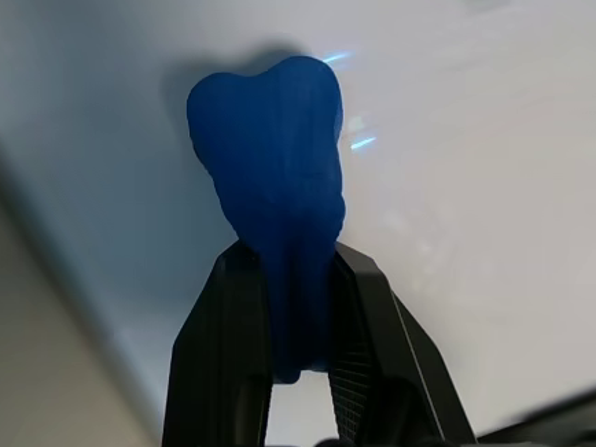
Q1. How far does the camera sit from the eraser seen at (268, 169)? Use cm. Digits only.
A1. 12.3

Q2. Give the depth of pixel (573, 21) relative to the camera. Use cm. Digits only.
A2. 15.0

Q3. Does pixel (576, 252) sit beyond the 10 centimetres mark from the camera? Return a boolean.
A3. true

